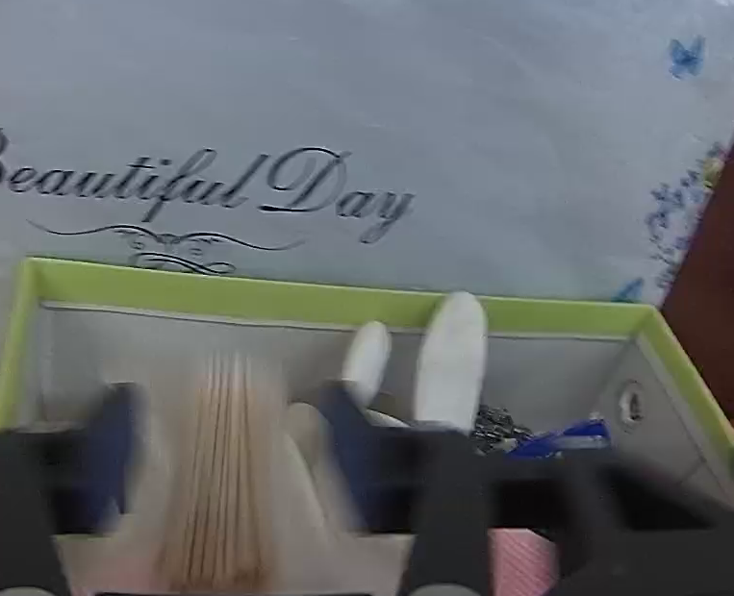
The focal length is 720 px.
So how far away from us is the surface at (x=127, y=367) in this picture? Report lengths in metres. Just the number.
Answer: 0.28
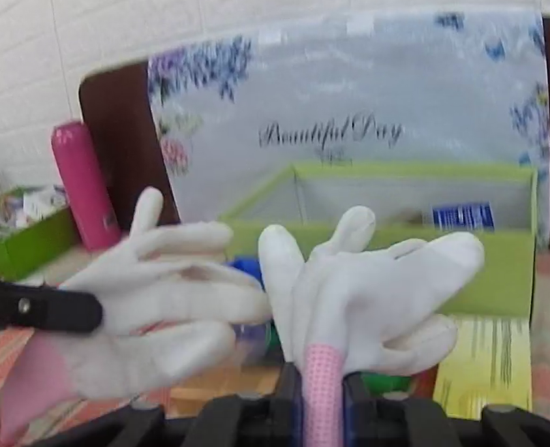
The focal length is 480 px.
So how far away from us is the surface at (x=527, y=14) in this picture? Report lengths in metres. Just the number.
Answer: 0.40
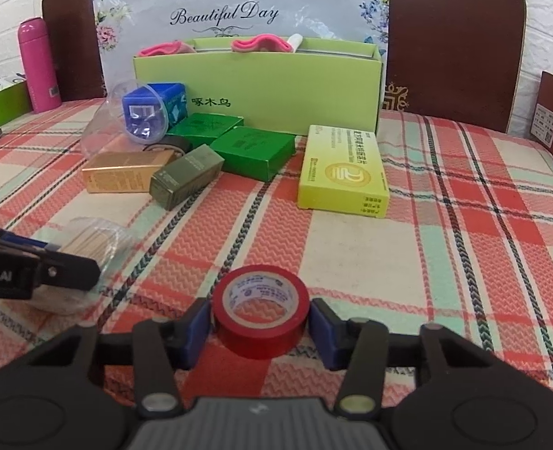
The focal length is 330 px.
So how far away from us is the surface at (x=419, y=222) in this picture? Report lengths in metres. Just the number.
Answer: 0.24
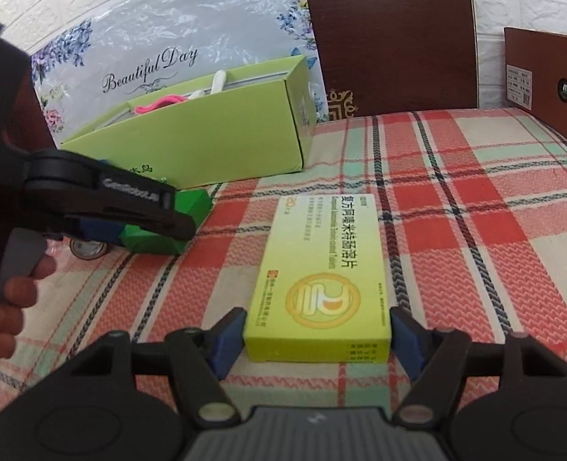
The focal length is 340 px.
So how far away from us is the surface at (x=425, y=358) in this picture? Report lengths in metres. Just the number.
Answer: 0.09
